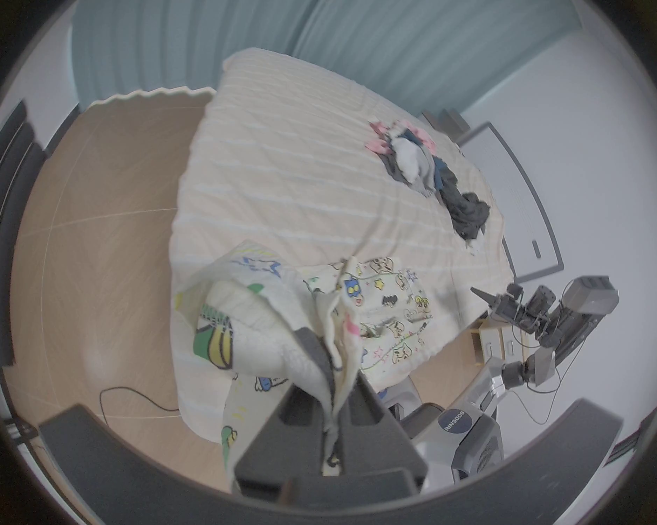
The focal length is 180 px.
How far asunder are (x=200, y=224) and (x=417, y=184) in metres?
0.703

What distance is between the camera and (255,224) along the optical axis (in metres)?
0.317

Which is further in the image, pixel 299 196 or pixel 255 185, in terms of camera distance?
pixel 299 196

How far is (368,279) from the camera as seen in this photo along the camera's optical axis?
14.01 inches

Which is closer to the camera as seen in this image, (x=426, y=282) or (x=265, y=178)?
(x=265, y=178)

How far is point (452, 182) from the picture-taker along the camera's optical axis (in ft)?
2.547

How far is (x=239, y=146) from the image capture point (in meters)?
0.350

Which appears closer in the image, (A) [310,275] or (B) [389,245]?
(A) [310,275]

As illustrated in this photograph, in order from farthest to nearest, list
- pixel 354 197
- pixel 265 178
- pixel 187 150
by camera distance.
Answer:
pixel 187 150, pixel 354 197, pixel 265 178

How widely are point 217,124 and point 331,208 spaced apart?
1.209ft

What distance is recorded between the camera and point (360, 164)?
0.517 m

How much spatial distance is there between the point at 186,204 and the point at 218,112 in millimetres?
313

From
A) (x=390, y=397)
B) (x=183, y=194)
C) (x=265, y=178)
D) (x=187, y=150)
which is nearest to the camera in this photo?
(x=183, y=194)

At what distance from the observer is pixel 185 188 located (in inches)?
11.28

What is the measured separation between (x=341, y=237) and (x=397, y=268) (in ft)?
0.478

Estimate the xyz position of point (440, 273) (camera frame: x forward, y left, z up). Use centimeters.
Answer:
(53.5, -36.4, -3.5)

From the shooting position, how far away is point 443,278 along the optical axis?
1.757 feet

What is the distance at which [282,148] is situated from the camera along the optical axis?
1.318ft

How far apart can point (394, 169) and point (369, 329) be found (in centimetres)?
53.2

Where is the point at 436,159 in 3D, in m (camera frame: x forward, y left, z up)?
(0.625, -0.451, 0.432)

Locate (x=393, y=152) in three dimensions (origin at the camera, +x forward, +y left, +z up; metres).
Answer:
(0.575, -0.234, 0.399)

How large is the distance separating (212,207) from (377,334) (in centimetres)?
39.2

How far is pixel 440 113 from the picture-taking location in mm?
1416
